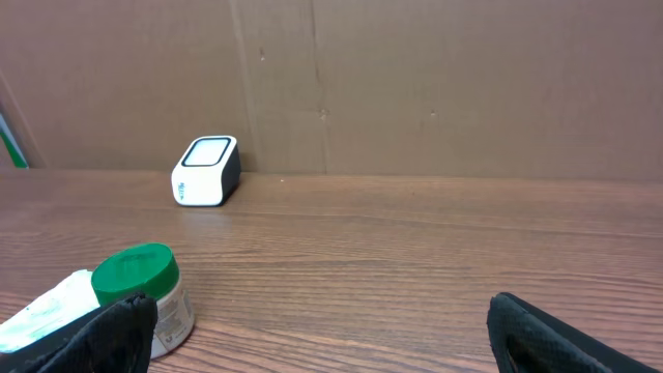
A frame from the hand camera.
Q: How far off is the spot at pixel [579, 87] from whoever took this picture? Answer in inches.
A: Maybe 19.6 in.
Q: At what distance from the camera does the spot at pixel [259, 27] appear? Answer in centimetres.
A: 57.4 cm, roughly.
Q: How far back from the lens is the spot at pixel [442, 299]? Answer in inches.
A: Roughly 13.4 in.
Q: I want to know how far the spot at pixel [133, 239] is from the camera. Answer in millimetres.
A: That's 493 mm.
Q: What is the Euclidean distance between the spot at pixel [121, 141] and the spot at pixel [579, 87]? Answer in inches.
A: It comes to 35.3 in.
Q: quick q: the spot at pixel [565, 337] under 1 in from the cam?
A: no
